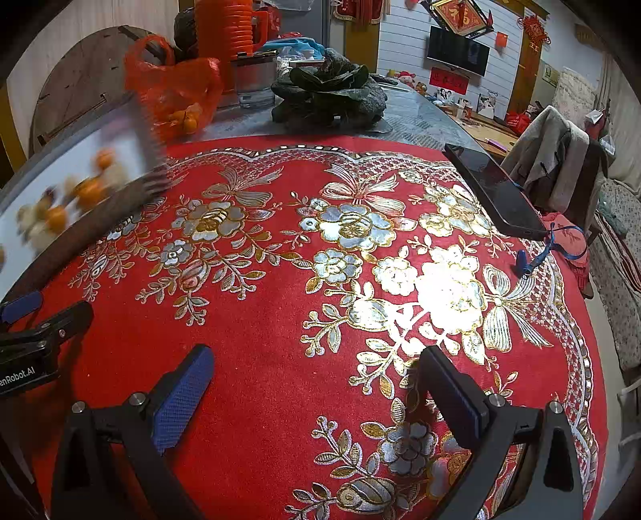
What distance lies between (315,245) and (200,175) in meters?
0.156

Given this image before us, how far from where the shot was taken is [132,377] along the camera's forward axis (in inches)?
4.00

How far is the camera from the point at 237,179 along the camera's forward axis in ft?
0.684

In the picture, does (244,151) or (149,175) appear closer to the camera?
(149,175)

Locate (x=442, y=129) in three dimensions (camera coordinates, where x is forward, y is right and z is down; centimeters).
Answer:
(33.5, 22.4, -25.7)

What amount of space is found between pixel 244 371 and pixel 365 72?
34.5 centimetres

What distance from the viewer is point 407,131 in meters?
0.309

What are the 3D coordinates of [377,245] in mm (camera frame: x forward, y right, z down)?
(158, 40, -20)

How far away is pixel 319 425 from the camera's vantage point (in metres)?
0.095

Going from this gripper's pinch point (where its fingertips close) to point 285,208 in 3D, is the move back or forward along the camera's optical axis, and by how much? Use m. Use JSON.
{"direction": "forward", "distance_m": 0.052}

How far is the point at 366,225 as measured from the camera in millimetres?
169

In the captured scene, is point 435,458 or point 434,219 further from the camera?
point 434,219

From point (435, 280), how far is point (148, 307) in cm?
18.2

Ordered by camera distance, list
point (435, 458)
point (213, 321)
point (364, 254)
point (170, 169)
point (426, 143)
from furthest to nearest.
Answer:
1. point (426, 143)
2. point (170, 169)
3. point (364, 254)
4. point (213, 321)
5. point (435, 458)

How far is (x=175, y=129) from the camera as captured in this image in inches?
11.28

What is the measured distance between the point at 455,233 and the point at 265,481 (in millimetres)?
201

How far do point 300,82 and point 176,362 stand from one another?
0.318 meters

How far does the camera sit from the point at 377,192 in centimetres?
19.4

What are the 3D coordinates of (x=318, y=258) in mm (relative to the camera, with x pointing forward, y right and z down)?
(151, 1, -10)

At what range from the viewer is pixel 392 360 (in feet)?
0.369

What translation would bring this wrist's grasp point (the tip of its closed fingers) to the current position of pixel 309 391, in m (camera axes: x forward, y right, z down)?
(-0.025, -0.004, 0.017)

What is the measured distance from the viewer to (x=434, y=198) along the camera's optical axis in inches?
7.59

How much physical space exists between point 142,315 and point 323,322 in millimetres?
113

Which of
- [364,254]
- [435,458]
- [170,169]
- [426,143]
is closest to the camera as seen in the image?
[435,458]

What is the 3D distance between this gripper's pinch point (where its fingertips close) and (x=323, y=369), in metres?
0.020

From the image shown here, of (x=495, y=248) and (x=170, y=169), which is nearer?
(x=495, y=248)

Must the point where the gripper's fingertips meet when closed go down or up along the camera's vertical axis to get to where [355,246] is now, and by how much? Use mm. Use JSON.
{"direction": "up", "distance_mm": 55}
